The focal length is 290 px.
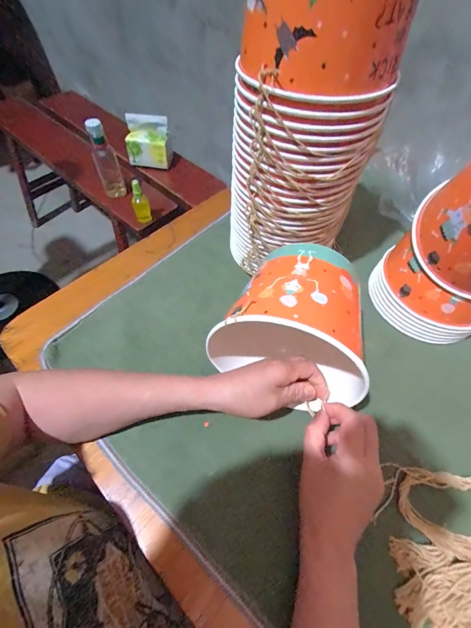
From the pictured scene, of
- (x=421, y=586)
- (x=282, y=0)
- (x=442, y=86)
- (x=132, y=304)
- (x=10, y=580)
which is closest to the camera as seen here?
(x=10, y=580)

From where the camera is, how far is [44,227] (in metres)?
1.493

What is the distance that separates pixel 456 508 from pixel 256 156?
1.431 ft

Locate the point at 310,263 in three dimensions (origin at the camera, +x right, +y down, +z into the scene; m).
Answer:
(0.079, -0.053, 0.301)

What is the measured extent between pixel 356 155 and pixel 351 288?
0.462 feet

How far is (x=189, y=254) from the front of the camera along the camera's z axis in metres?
0.474

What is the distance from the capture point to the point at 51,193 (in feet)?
4.659

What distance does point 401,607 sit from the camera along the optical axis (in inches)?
10.26

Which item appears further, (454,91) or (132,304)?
(454,91)

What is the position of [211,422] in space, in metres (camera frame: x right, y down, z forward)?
(-0.029, 0.130, 0.343)

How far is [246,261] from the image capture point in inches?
17.45

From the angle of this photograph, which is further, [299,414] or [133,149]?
[133,149]

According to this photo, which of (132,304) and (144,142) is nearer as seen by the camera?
(132,304)

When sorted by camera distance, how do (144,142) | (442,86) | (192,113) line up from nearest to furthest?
1. (442,86)
2. (144,142)
3. (192,113)

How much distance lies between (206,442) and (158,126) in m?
1.013

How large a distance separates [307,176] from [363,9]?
124 millimetres

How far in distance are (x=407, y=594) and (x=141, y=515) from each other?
0.871ft

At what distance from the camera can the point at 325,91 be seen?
24.9 cm

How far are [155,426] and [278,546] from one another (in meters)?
0.179

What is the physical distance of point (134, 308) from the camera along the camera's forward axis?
1.341 feet

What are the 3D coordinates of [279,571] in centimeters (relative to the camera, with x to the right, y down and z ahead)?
(4.3, 25.1, 27.8)

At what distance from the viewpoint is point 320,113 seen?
0.258 metres

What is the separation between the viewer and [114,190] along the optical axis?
883 mm
